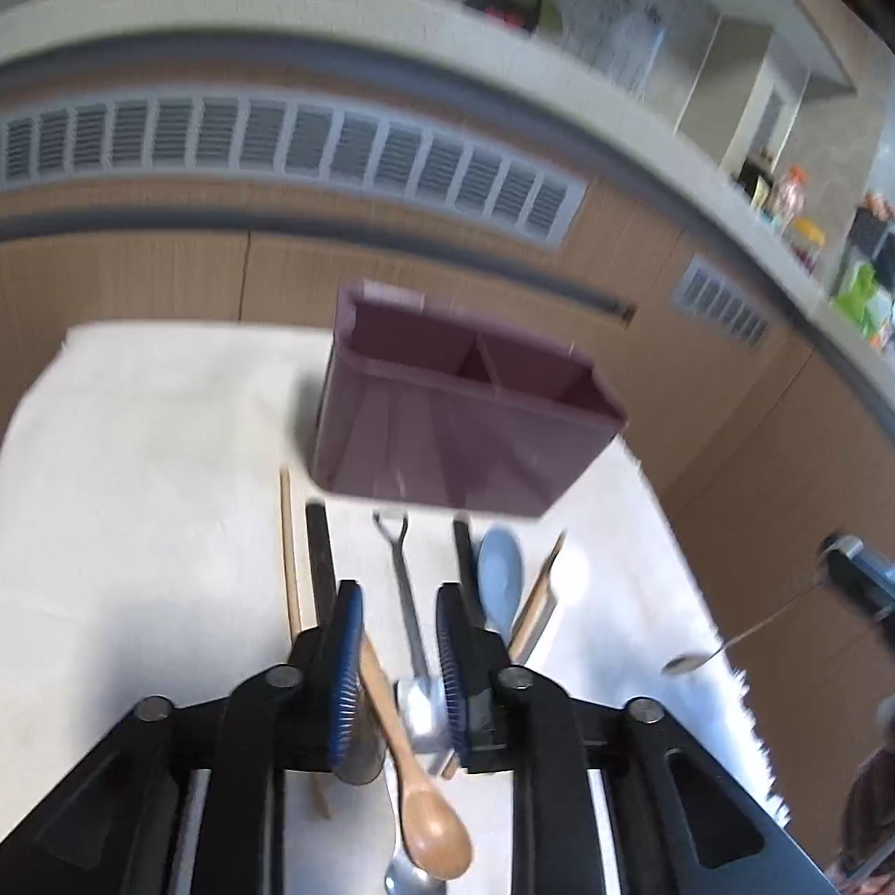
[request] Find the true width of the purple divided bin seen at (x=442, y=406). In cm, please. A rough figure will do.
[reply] ~12 centimeters
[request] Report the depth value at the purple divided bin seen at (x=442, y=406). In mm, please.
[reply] ~217 millimeters
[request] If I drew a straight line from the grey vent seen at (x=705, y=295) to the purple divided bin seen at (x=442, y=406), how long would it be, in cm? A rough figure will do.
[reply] ~49 centimeters
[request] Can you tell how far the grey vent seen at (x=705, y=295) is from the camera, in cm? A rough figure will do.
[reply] ~43 centimeters
